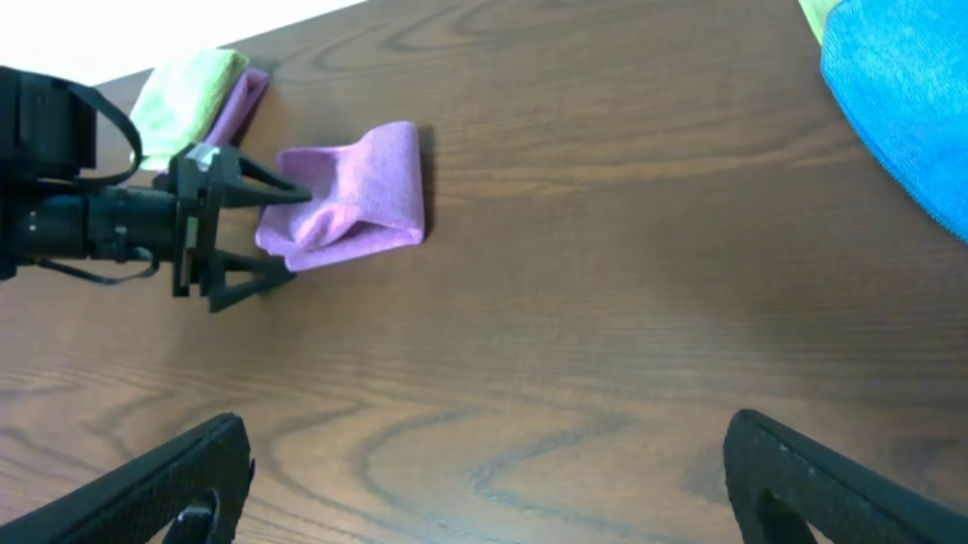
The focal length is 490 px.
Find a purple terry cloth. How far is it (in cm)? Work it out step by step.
Pixel: (360, 218)
Opposite edges: (262, 216), (421, 179)
Apparent span = √((421 − 262)² + (216 − 179)²) = 163 px
Actual span ≈ 14.4 cm
Depth = focal length × actual span / apparent span = 490 × 14.4 / 163 = 43.3 cm
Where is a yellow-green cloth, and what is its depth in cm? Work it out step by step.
Pixel: (186, 89)
Opposite edges: (142, 168), (210, 50)
Apparent span = √((210 − 142)² + (168 − 50)²) = 136 px
Actual span ≈ 17.1 cm
Depth = focal length × actual span / apparent span = 490 × 17.1 / 136 = 61.6 cm
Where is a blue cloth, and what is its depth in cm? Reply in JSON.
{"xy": [896, 40], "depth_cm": 33.2}
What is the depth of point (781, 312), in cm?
30.2
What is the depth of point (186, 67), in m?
0.616
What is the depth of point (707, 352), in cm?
30.8
